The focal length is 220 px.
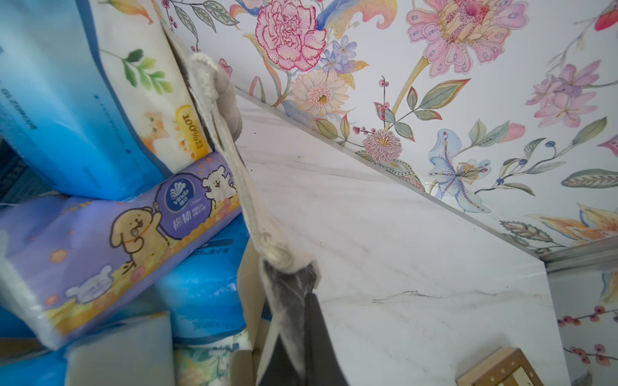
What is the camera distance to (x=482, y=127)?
1.354ft

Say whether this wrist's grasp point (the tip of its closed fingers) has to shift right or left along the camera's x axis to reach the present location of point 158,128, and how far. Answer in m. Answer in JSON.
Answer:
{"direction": "left", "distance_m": 0.089}

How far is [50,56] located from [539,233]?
79.3cm

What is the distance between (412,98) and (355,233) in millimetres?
274

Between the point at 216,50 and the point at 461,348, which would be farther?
the point at 216,50

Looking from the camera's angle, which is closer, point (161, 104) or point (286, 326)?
point (286, 326)

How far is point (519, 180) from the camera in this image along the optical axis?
0.446 metres

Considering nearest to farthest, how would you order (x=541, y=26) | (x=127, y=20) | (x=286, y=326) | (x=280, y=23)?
(x=286, y=326) < (x=127, y=20) < (x=541, y=26) < (x=280, y=23)

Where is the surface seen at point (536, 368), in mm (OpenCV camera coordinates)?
(403, 295, 371)

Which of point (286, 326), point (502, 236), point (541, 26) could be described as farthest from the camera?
point (502, 236)

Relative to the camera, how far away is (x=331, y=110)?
0.519 m

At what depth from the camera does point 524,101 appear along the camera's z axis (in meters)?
0.359

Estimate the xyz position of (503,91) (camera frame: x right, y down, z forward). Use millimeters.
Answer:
(340, -146, 363)

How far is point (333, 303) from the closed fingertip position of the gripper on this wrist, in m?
0.294

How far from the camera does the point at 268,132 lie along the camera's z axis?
0.507m

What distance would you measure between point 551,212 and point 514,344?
0.269m

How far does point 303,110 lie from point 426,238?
0.395m

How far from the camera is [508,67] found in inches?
13.36

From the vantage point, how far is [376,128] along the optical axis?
1.650 feet

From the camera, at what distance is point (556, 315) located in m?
0.432

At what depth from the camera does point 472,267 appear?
0.446 metres

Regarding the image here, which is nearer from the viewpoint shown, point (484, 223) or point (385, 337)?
point (385, 337)

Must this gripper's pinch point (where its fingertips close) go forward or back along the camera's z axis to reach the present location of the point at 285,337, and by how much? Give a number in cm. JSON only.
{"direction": "back", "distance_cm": 2.9}

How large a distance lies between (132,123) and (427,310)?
476 millimetres

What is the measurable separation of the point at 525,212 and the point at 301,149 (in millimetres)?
524

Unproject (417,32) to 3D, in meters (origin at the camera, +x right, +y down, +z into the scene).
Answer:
(0.194, -0.236, 0.360)

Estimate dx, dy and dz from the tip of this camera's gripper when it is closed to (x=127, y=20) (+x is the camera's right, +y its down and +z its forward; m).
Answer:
(-0.090, -0.129, 0.015)
